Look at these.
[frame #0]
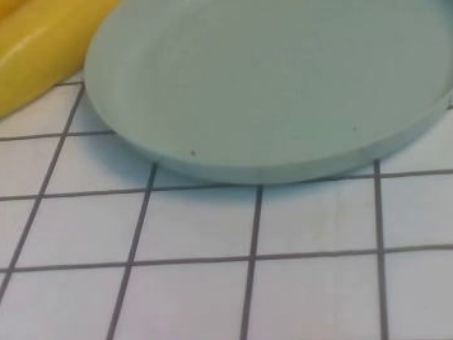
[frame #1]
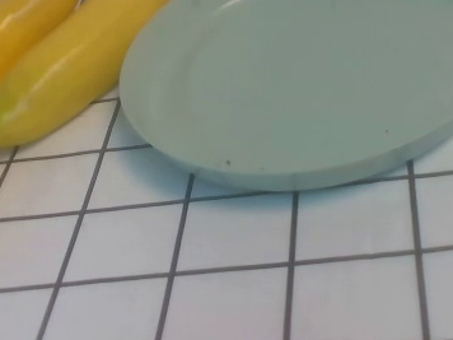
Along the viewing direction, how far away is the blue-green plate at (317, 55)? 379 mm
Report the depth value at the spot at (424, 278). 274 mm
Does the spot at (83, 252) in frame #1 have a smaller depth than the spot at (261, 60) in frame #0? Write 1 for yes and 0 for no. 1
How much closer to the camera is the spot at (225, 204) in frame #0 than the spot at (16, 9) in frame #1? 98 mm
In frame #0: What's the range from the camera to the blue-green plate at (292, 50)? 376 mm
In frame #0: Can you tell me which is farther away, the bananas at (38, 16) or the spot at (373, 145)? the bananas at (38, 16)
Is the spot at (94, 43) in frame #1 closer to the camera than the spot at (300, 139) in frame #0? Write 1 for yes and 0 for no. 0
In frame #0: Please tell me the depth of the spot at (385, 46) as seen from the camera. 364 mm
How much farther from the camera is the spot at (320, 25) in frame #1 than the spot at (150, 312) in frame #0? 116 mm
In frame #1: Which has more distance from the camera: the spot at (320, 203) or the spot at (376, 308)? the spot at (320, 203)
